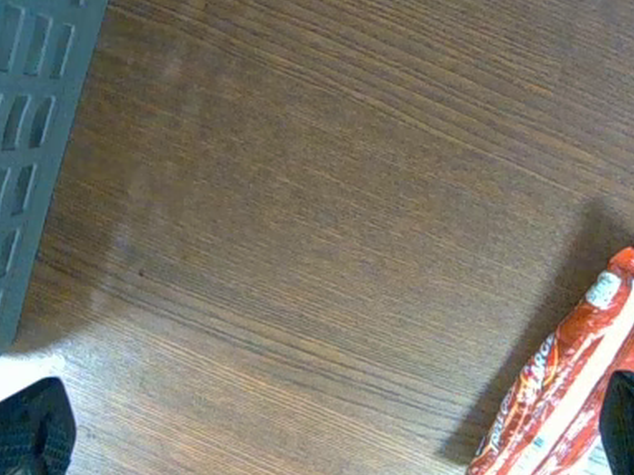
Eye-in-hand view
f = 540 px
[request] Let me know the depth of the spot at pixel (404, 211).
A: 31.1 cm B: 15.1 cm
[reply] A
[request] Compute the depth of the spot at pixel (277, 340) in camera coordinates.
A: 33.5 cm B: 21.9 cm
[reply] A
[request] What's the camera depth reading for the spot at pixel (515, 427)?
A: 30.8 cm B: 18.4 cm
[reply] A
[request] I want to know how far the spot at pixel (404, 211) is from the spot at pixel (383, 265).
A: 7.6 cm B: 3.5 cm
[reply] B
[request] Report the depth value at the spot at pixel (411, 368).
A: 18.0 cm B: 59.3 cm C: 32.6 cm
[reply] C
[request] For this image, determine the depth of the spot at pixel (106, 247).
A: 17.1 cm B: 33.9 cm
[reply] B
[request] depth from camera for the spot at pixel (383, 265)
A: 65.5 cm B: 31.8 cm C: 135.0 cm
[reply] B
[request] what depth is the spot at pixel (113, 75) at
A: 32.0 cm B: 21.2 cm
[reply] A
